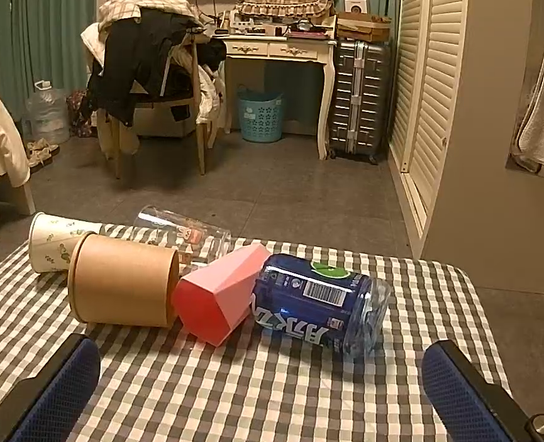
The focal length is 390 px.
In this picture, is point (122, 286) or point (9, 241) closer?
point (122, 286)

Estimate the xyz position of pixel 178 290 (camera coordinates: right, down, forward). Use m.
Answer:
(-0.081, 0.060, 0.326)

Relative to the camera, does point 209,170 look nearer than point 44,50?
Yes

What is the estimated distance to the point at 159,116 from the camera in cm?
231.7

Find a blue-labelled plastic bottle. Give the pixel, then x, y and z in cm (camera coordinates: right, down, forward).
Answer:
[317, 308], at (3.7, 7.0, 30.6)

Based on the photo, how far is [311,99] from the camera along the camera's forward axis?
245.2cm

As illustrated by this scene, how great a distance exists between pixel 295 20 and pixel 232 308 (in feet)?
7.339

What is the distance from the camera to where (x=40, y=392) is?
0.240 ft

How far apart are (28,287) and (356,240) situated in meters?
1.279

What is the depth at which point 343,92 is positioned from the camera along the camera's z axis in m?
2.094

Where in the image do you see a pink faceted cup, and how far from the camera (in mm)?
[222, 292], 311 mm

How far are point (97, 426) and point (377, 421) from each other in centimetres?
21.5

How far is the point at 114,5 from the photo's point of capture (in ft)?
4.474

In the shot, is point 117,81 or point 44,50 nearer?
point 117,81

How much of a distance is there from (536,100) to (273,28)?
5.298 feet

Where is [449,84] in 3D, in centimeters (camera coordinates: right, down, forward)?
(64.8, -49.7, 124.7)

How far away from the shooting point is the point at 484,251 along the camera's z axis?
3.801 ft

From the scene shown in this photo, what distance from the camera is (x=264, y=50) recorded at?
6.728 ft

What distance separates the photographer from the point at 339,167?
2.181 meters
